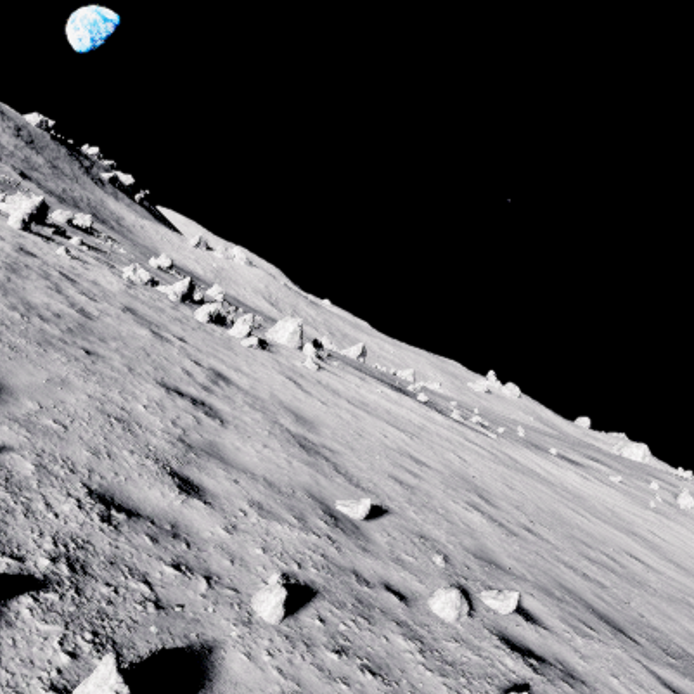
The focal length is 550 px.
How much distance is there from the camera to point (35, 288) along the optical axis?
11232mm

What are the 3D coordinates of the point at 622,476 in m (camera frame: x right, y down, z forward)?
(11.42, 5.29, 23.27)

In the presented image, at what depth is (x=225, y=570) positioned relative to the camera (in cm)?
458

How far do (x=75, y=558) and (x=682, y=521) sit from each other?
841 inches

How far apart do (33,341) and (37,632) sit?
5.70 m

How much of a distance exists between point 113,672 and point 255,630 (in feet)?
4.61

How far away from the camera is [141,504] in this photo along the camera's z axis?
4.94m

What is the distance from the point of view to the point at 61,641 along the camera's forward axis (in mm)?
3124

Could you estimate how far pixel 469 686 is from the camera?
4.65 m

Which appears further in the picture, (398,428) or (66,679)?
(398,428)

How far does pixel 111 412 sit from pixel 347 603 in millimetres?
3540

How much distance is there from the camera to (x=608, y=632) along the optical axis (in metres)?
7.42

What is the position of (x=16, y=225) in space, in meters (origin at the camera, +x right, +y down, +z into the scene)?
(-12.19, -4.54, 20.36)

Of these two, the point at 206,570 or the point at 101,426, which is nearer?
the point at 206,570

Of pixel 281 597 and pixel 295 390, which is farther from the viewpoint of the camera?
pixel 295 390

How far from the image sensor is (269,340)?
66.2ft

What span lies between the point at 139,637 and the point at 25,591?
27.7 inches

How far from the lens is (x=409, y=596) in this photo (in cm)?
568

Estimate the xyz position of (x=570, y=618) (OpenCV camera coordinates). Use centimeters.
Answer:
(282, 339, 724)

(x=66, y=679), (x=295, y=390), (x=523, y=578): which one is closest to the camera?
(x=66, y=679)

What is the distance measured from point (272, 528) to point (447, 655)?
76.3 inches

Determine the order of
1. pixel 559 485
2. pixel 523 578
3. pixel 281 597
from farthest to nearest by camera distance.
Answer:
pixel 559 485, pixel 523 578, pixel 281 597

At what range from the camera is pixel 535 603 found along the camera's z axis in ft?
23.6
